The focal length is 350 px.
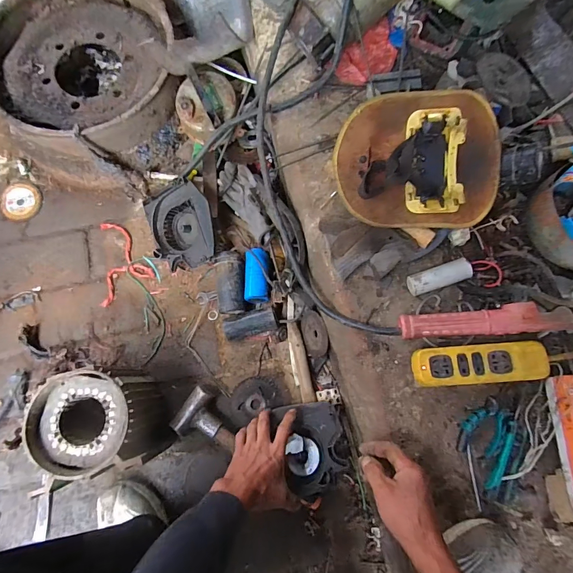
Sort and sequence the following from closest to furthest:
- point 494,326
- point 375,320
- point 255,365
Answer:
1. point 494,326
2. point 375,320
3. point 255,365

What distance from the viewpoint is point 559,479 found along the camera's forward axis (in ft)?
1.650

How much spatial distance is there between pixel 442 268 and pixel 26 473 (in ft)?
2.846

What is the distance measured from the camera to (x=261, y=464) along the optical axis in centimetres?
54.9

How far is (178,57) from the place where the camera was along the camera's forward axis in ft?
2.293

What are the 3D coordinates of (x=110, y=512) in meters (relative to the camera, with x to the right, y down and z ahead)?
(-0.310, 0.398, 0.620)

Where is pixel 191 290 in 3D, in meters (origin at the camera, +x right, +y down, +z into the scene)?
(-0.206, 0.010, 0.764)

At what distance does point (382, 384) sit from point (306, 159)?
0.423 m

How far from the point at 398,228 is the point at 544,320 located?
24.6 centimetres

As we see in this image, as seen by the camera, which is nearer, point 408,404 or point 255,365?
point 408,404

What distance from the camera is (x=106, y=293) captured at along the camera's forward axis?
30.15 inches

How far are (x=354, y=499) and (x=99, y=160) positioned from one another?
0.830m

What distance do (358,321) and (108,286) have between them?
21.29 inches

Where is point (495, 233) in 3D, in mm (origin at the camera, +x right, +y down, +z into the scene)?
(356, -91, 602)

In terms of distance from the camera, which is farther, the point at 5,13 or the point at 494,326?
the point at 5,13

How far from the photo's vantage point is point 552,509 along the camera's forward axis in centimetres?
49.6

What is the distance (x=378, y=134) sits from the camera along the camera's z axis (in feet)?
1.843

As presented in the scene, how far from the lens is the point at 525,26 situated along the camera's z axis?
0.595m

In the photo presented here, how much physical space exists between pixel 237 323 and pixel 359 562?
505mm

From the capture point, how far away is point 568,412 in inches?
20.66

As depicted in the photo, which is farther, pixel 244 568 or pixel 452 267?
pixel 244 568

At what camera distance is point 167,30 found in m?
0.732

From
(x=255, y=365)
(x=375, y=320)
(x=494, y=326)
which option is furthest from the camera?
(x=255, y=365)
